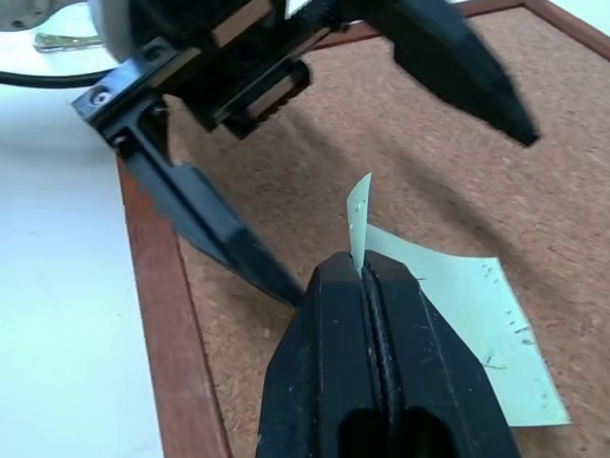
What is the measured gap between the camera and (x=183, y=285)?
0.170 m

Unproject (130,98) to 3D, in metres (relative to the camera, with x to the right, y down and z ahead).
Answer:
(-0.049, -0.036, 0.129)

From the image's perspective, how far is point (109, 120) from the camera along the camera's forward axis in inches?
5.08

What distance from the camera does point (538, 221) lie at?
0.614 ft

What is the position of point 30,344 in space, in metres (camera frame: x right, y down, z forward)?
(-0.098, 0.041, 0.165)

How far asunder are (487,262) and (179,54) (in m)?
0.127

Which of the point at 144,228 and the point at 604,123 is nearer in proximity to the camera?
the point at 144,228

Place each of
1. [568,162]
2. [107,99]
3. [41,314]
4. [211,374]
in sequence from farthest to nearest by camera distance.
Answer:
[568,162] > [41,314] > [211,374] > [107,99]

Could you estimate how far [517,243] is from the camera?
0.180 metres

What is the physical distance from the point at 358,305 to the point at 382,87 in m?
0.202

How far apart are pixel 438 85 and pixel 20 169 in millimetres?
198

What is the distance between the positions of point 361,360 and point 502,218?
0.146 meters

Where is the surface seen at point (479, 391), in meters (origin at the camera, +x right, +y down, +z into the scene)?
(0.023, 0.022, 0.062)

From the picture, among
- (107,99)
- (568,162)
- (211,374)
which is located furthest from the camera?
(568,162)

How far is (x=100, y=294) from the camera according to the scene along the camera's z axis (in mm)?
177

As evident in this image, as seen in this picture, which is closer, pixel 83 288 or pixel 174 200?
pixel 174 200

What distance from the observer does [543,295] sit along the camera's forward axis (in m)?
0.165

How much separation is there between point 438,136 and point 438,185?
3.5cm

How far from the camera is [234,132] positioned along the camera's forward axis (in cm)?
17.8

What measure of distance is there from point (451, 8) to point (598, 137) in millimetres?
129

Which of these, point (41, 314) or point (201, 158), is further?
point (201, 158)

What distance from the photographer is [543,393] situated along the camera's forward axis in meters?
0.139

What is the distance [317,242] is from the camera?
0.183m
